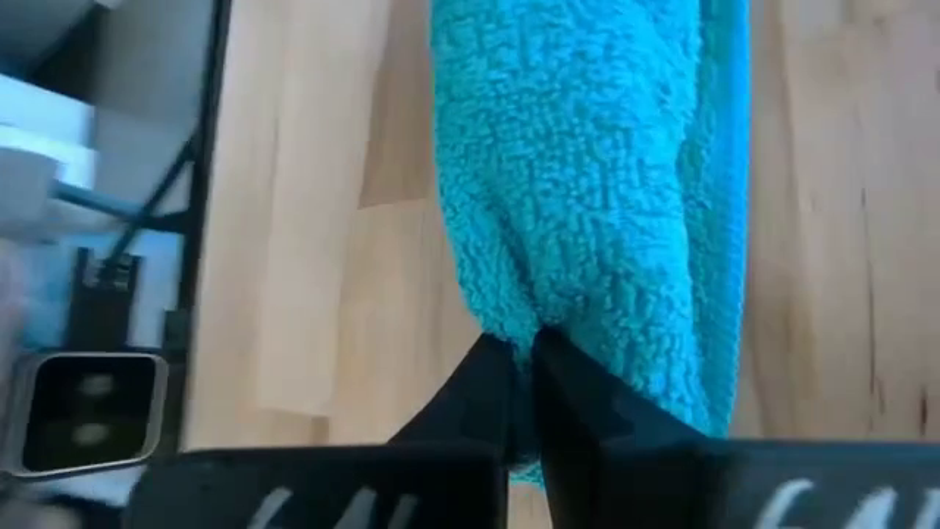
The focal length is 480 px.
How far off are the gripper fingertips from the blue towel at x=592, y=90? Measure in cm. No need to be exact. 6
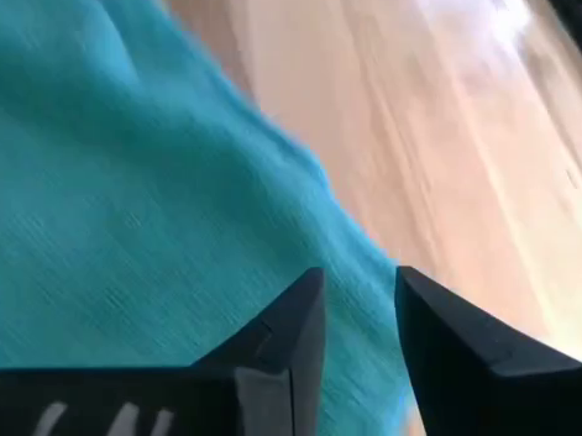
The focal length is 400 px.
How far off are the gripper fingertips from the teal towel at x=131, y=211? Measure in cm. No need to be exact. 8
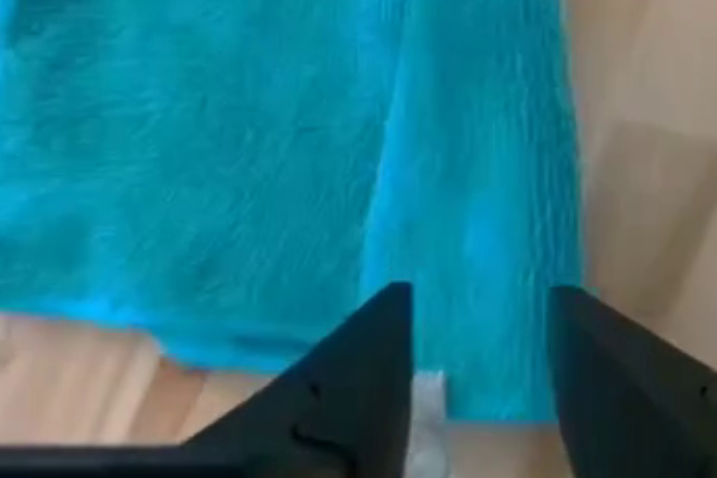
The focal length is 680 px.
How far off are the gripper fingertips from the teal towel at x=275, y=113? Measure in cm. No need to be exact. 10
